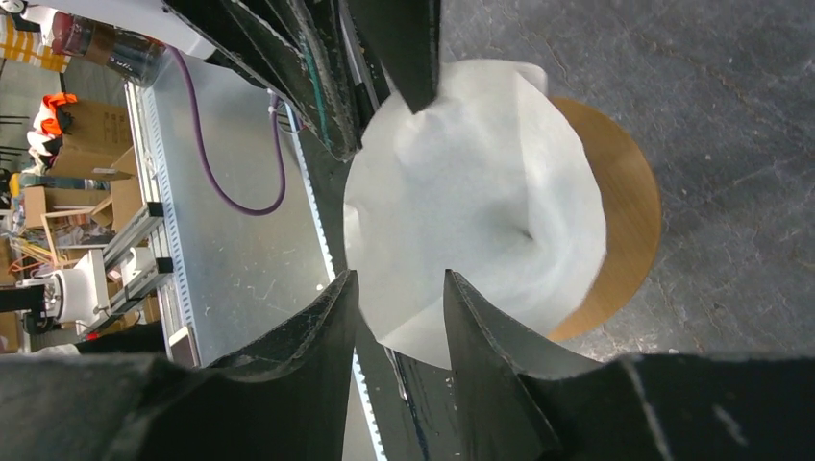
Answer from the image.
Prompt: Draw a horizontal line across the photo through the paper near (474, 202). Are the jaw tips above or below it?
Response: below

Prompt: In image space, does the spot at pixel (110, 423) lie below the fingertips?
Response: yes

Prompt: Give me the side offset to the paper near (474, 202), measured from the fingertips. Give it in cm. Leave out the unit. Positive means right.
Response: 3.1

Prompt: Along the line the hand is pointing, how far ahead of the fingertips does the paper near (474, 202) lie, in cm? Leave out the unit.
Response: 3.8

